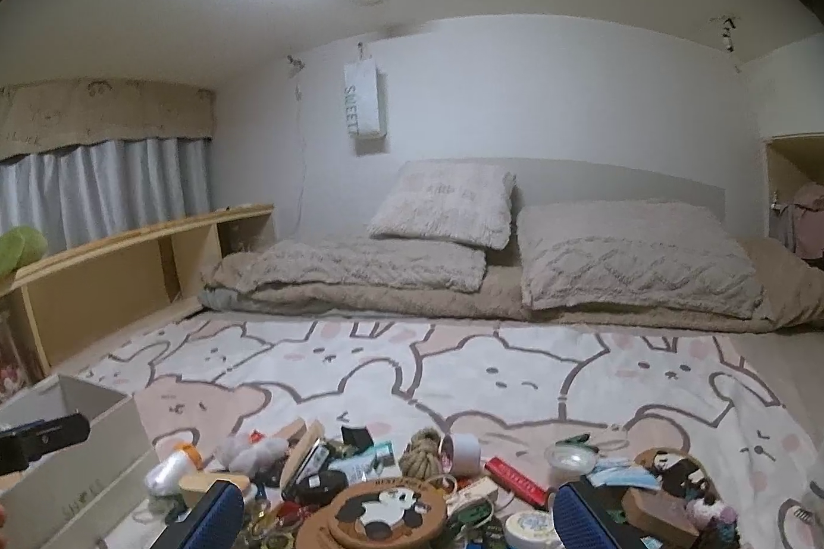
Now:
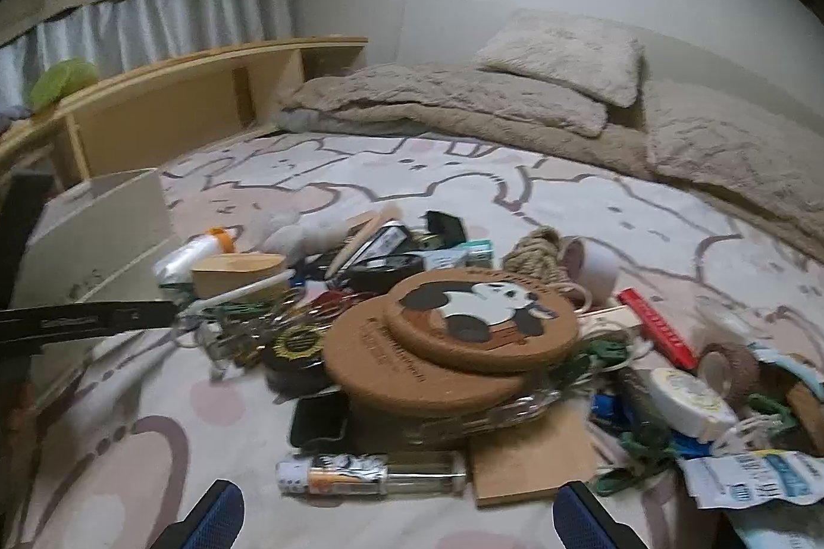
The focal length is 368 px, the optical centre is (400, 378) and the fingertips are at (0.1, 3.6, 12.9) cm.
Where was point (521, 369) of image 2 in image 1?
[411, 548]
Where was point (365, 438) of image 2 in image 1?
out of view
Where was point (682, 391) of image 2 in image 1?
[527, 529]
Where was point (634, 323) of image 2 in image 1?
[492, 489]
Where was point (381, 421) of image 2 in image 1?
out of view
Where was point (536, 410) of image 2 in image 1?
out of view
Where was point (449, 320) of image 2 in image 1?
[366, 527]
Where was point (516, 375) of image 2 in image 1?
out of view
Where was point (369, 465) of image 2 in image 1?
out of view
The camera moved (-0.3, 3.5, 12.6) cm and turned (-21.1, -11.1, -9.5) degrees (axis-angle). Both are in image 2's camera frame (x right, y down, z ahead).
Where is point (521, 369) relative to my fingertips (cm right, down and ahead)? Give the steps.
Same point in image 1: (411, 548)
Lens distortion: too large to triangulate
Estimated depth ~ 14.0 cm
Right of the camera ~ 4.8 cm
Down from the camera ~ -0.3 cm
From the fingertips = (right, down, depth) - fingertips = (4.8, -0.3, 14.0) - (0.1, 3.6, 12.9) = (4.7, -3.9, 1.1) cm
Is that point where the fingertips would close? no
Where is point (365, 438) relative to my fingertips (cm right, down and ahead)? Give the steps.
Same point in image 1: out of view, so can't triangulate
Estimated depth ~ 15.5 cm
Right of the camera = (x - centre x) * depth / focal length = (365 - 400) * 15.5 / 368 = -1.5 cm
Down from the camera = (y - centre y) * depth / focal length = (438 - 378) * 15.5 / 368 = 2.5 cm
From the fingertips = (right, down, depth) - fingertips = (-1.5, 2.5, 15.5) - (0.1, 3.6, 12.9) = (-1.6, -1.1, 2.6) cm
Is that point where the fingertips would close? no
